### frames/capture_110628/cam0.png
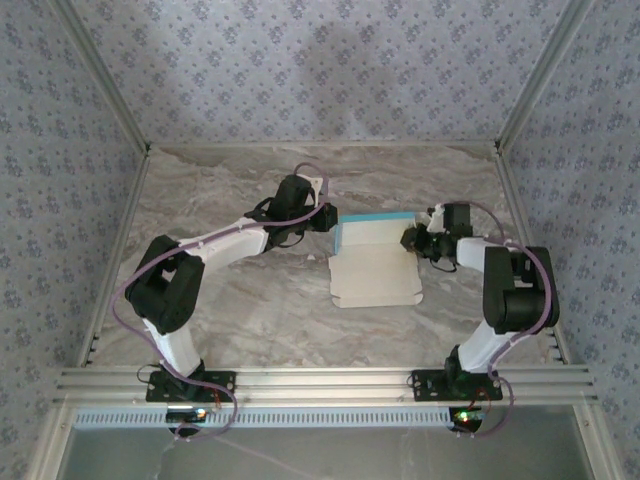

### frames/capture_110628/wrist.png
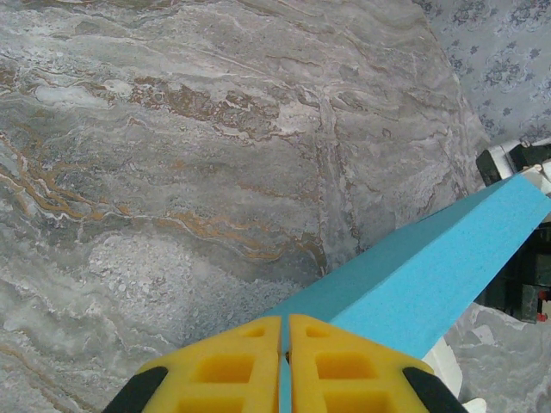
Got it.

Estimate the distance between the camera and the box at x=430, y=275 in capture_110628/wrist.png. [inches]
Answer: 5.5 inches
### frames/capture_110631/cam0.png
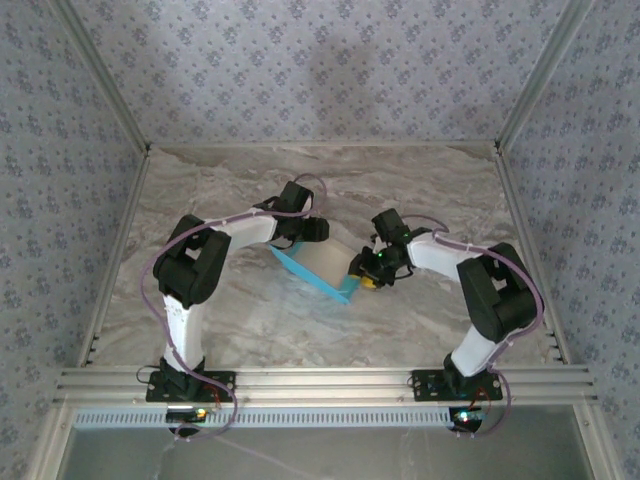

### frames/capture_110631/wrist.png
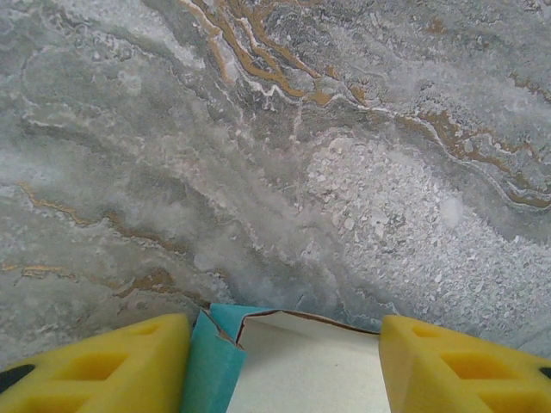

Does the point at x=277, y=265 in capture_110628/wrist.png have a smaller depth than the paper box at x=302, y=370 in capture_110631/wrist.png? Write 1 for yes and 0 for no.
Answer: 0
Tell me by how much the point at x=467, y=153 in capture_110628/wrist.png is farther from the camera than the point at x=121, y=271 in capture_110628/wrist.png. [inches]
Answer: 10.0 inches
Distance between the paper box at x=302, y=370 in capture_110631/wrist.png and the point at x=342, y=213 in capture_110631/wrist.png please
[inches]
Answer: 2.1 inches
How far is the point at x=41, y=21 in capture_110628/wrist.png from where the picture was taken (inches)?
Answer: 8.5 inches
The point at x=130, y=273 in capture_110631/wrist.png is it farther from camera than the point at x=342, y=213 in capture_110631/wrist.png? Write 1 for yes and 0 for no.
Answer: 0
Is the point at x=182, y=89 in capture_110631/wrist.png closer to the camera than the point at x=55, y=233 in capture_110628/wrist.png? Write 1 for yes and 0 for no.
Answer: 1
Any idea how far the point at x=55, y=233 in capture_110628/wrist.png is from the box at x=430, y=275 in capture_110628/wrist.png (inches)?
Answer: 7.5 inches
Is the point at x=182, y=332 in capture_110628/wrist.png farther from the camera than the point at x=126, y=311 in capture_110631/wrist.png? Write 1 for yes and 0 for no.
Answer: 1
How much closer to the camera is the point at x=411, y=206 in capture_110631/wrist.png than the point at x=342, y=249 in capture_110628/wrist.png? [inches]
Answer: 6.2 inches
